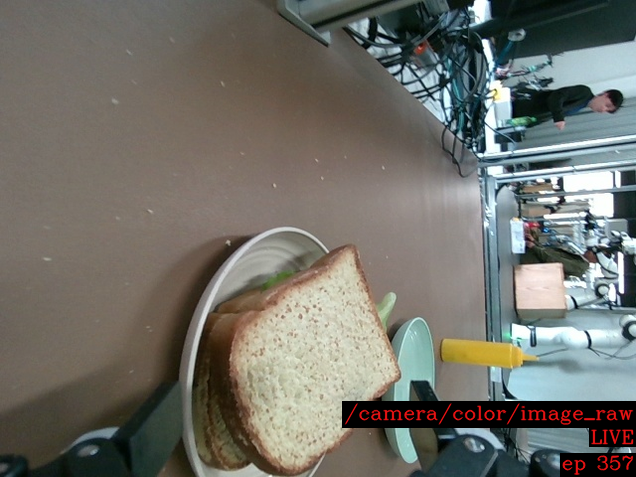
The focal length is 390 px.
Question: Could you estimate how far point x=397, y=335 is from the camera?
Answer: 533mm

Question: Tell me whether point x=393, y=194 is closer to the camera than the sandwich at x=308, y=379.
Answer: No

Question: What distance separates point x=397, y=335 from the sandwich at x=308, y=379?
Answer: 318mm

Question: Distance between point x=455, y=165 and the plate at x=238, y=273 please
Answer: 902mm

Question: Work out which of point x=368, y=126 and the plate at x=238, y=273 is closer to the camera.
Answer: The plate at x=238, y=273

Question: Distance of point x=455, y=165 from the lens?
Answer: 1026mm

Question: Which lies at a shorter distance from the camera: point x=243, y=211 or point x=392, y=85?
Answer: Point x=243, y=211

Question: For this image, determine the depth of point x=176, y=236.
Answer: 232mm

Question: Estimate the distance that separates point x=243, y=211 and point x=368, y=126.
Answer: 276mm

